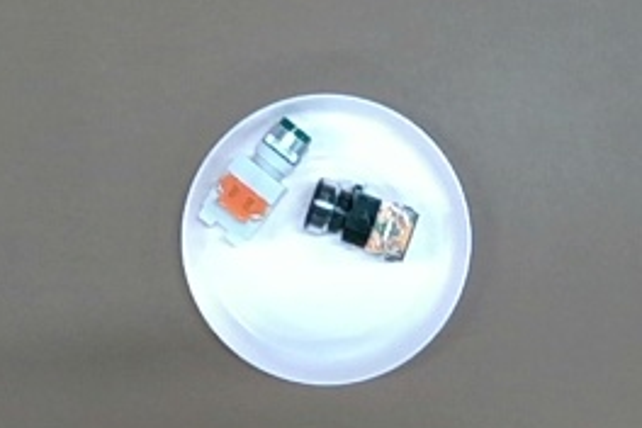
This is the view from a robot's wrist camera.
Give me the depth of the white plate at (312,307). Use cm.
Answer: 62.1 centimetres
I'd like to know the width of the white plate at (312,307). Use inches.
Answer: 7.2 inches
